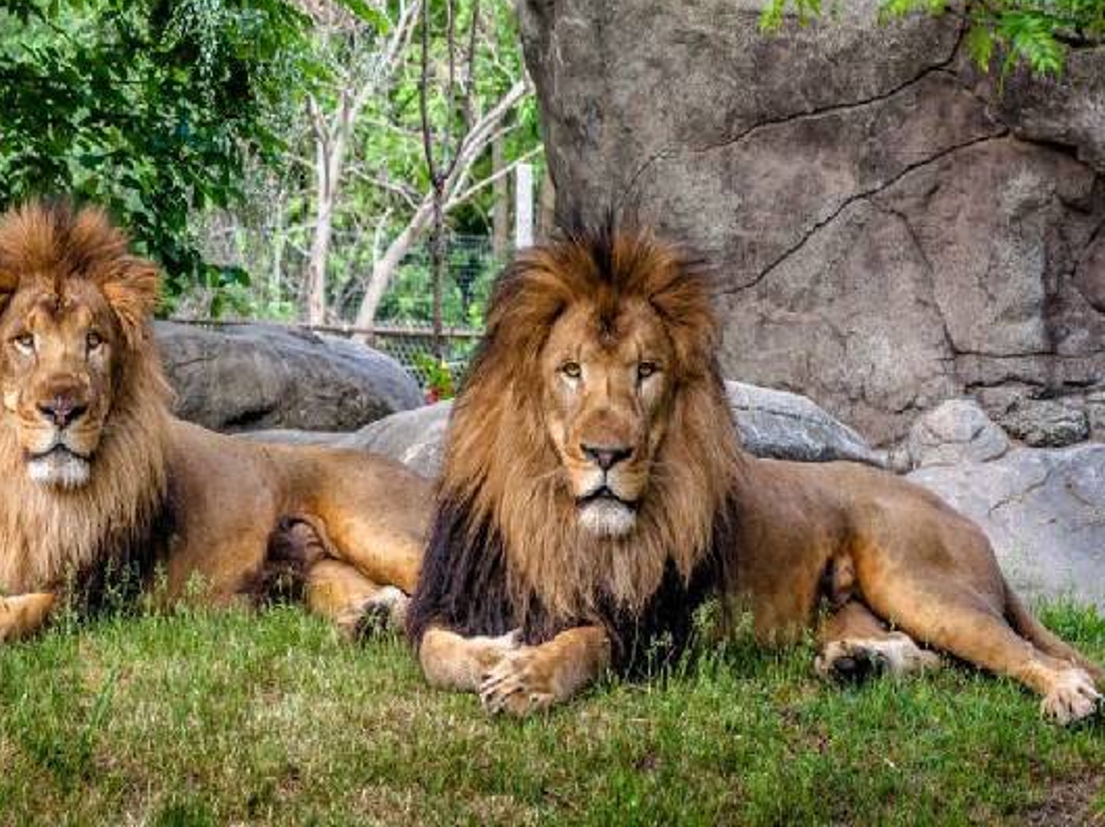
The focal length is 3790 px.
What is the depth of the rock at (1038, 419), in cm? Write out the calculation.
Edges: (998, 422), (1089, 417)
True span ≈ 37.6 cm
Span in the image = √((1089 - 998)² + (422 - 417)²) = 91 px
Distance from the camera = focal length · true span / span in the image = 3790 · 37.6 / 91 = 1566.0 cm
